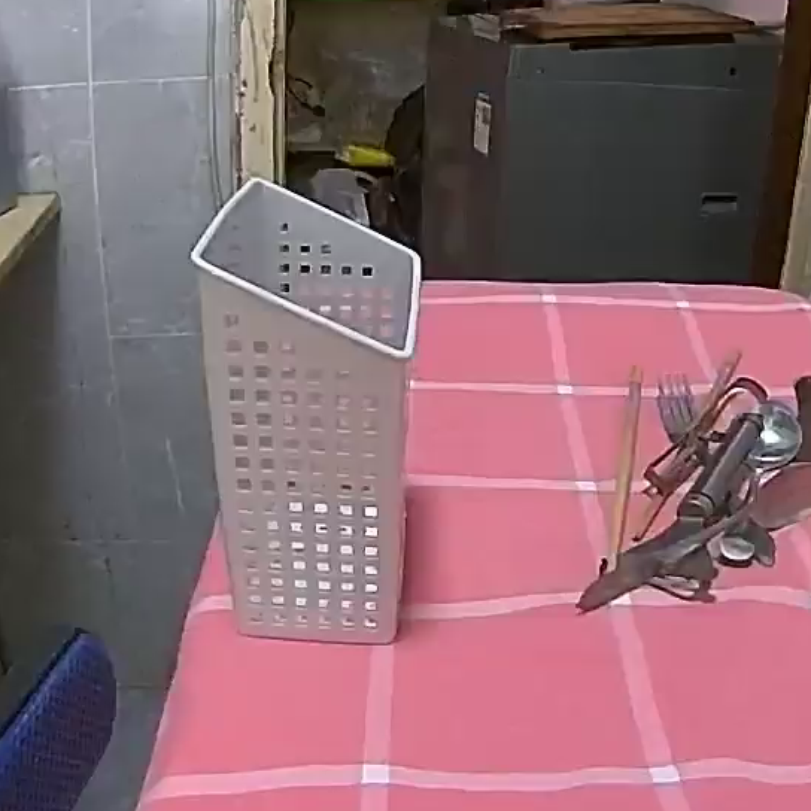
Give a pixel on a white perforated holder, and its distance along the optical axis in inches. -> x=310, y=431, 13 inches
